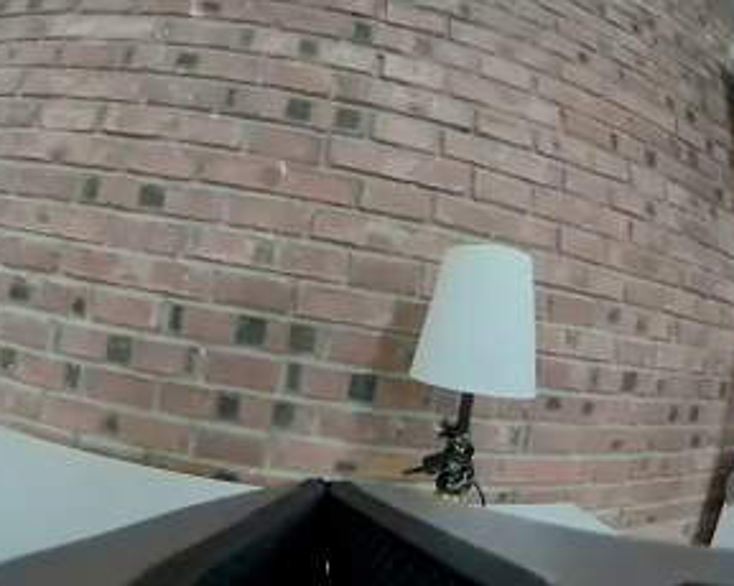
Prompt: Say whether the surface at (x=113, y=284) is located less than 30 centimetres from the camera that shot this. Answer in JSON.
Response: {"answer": false}

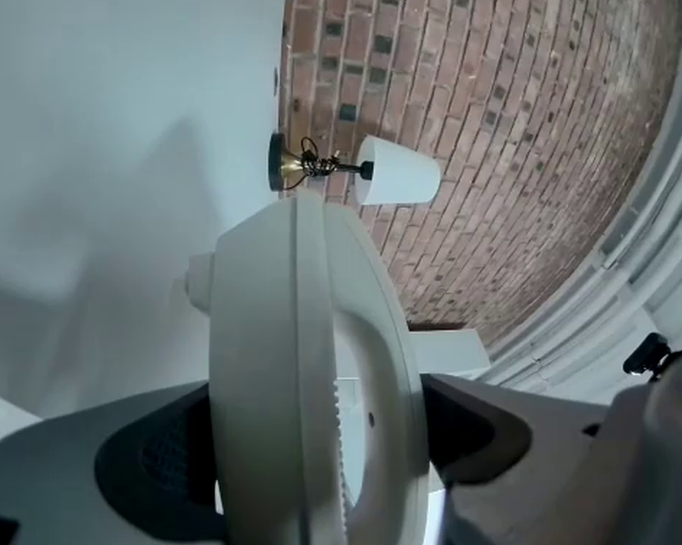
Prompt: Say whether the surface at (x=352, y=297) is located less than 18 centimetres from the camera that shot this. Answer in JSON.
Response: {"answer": true}

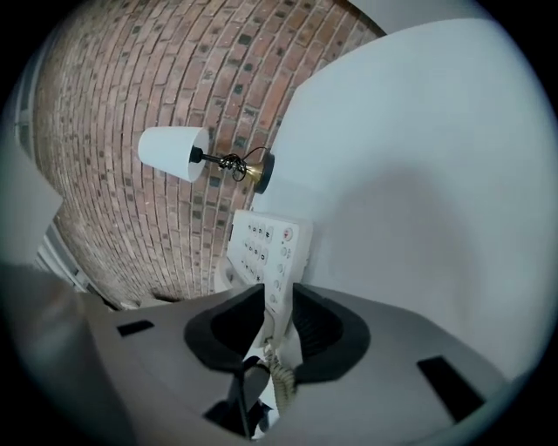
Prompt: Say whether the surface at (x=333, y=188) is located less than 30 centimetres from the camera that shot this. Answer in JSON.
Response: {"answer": true}

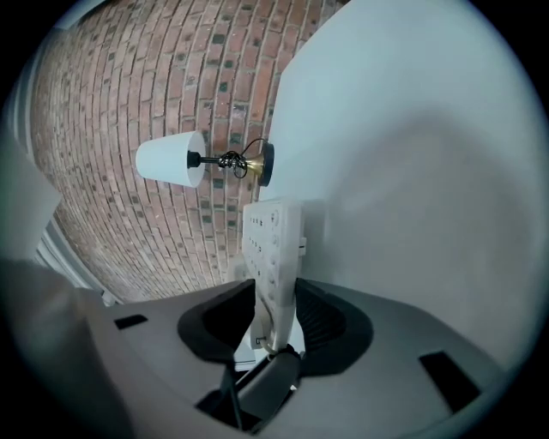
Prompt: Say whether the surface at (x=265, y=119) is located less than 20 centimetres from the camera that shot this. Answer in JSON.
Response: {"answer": false}

